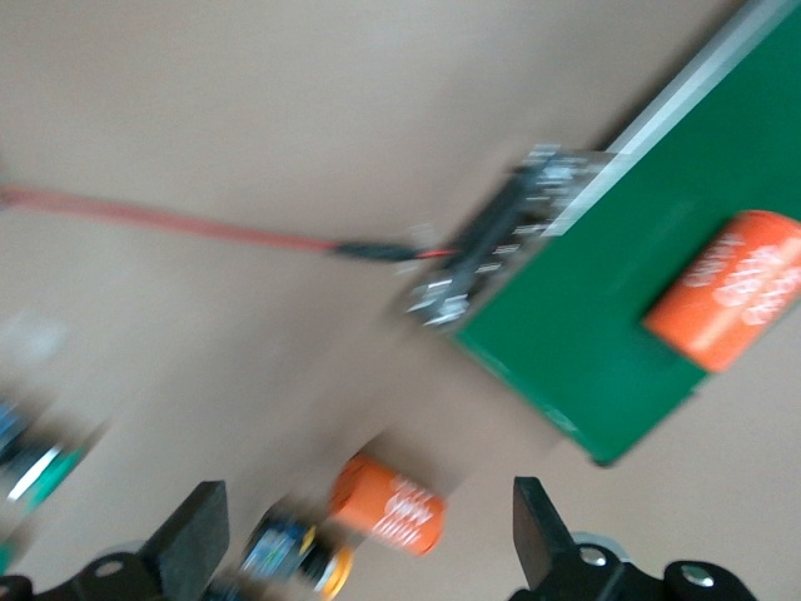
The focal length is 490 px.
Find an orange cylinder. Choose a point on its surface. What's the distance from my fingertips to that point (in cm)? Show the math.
Where the fingertips would meet: at (374, 489), depth ~ 16.4 cm
Orange cylinder: at (741, 282), depth ~ 26.7 cm
Forward = object depth - fingertip depth = 26.7 - 16.4 = 10.3 cm
Right of the fingertips ~ 19.8 cm
Down from the fingertips ~ -7.5 cm
Total distance = sqrt(forward**2 + right**2 + down**2) = sqrt(10.3**2 + 19.8**2 + (-7.5)**2) = 23.5 cm
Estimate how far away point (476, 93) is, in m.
0.296
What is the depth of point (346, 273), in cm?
32.4
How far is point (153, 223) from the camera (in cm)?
29.7
